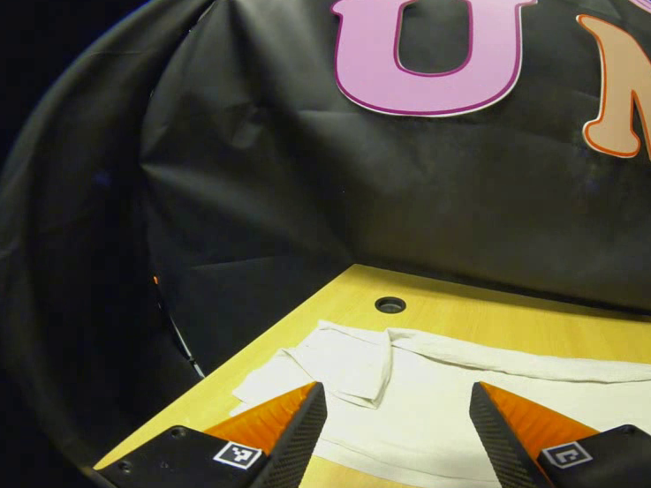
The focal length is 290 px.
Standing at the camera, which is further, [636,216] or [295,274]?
[295,274]

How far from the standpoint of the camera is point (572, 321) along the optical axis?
32.1 centimetres

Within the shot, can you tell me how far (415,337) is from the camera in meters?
0.350

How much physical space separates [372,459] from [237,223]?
50.3cm

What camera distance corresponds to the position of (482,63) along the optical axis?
26.3 centimetres

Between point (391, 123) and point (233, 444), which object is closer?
point (233, 444)

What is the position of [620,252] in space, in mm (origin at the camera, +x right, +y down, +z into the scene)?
(466, 1, 268)

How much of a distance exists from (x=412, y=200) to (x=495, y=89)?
0.788 ft

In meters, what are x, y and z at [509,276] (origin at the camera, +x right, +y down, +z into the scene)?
(0.311, 0.060, 0.405)

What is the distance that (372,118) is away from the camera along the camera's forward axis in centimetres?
39.4

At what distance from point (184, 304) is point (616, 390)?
0.802 m

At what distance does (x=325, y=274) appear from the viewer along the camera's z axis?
618 millimetres

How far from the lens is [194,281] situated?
569 millimetres

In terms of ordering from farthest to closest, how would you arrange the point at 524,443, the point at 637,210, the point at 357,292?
the point at 357,292
the point at 637,210
the point at 524,443

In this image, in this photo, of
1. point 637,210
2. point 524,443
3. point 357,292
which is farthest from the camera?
point 357,292

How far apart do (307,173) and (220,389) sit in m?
0.426

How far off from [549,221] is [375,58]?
15.23 inches

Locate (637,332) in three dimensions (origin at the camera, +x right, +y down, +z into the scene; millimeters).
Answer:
(530, 168, 237)

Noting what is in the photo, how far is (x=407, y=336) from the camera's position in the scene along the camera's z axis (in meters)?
0.355

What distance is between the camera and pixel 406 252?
0.497 m

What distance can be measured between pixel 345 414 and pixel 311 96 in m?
0.515

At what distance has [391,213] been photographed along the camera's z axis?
471mm
